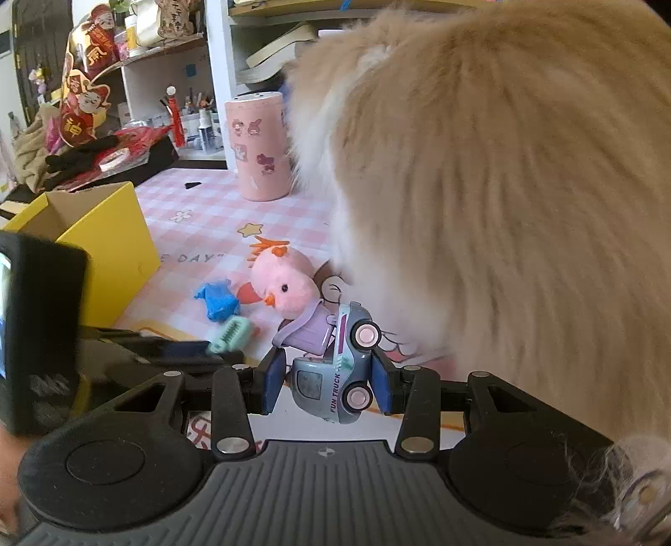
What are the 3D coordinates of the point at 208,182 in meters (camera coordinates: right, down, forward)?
(-0.239, -0.172, 0.543)

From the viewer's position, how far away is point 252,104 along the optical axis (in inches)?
14.72

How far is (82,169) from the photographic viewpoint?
0.56 meters

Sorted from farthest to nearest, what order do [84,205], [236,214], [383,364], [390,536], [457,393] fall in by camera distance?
[236,214], [84,205], [383,364], [457,393], [390,536]

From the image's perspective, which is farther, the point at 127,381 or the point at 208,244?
the point at 208,244

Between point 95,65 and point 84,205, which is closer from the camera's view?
point 84,205

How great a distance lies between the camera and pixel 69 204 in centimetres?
31.8

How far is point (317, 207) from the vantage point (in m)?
0.45

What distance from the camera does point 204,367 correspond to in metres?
0.17

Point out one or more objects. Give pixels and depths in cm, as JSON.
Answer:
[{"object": "toy truck", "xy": [336, 366], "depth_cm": 11.6}]

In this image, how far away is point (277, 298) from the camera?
0.861 feet

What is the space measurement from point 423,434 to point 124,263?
1.114ft

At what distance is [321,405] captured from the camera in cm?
11.7

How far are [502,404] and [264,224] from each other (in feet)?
1.26

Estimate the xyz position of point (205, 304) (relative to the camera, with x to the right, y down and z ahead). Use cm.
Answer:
(-13.2, 3.2, 30.0)

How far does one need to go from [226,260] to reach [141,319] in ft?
0.40

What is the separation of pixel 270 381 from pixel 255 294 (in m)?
0.22

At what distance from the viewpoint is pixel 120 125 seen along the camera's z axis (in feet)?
2.41
